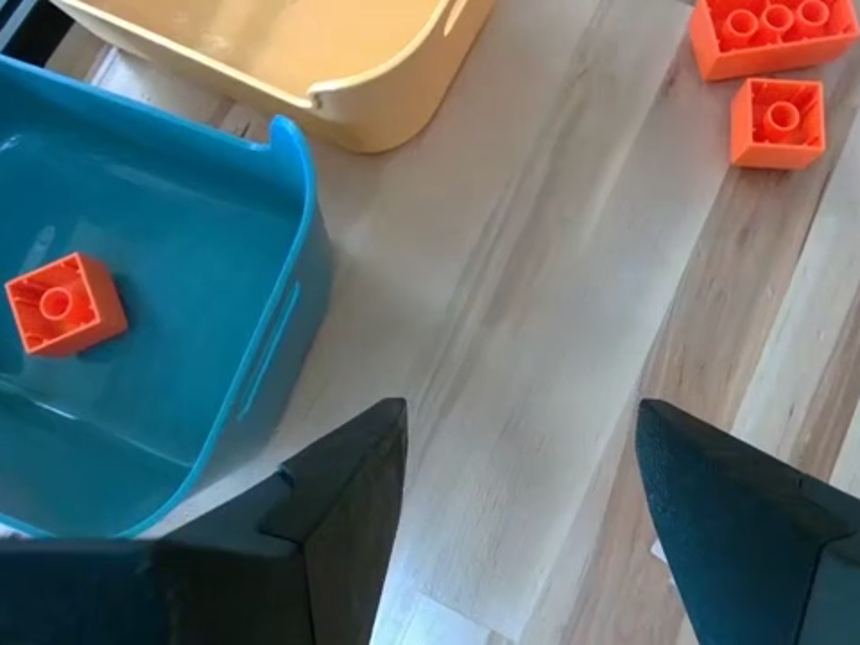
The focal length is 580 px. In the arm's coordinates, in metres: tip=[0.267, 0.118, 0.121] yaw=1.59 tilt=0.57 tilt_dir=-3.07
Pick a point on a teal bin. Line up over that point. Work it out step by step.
Teal bin: pixel (67, 445)
Where the gripper would land: (515, 445)
Gap right in the image: about -0.185 m
Gap up in the image: about 0.001 m
Image right, in the arm's axes = (cos(yaw), sin(yaw)) = (cos(1.59), sin(1.59)) = (-0.019, 1.000)
Image up, in the arm's axes = (-sin(yaw), cos(yaw)) = (-1.000, -0.019)
Move = gap right * image right + gap up * image up = -0.185 * (-0.019, 1.000) + 0.001 * (-1.000, -0.019) = (0.003, -0.185) m
Goal = tip + move = (0.267, 0.118) + (0.003, -0.185) = (0.270, -0.067) m
Distance to move = sqrt(0.003^2 + (-0.185)^2) = 0.185 m
Lined up to begin with (within 0.02 m)? 0.185 >= 0.02, so no
